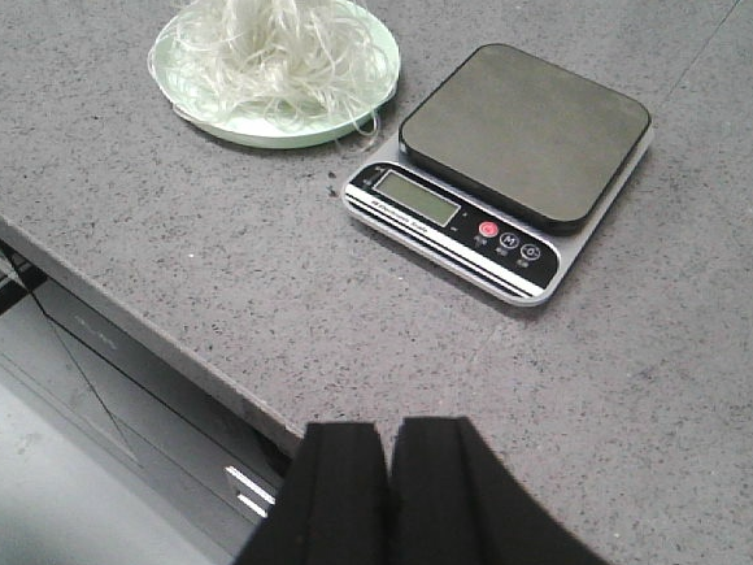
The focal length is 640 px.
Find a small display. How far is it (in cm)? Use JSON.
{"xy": [410, 196], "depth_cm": 40.5}
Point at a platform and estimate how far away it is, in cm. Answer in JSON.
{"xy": [525, 131], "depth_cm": 42.7}
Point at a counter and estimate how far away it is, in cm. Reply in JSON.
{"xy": [690, 426], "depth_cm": 35.1}
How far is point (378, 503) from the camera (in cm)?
8.7
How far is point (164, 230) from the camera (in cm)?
40.4
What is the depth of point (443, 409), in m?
0.35
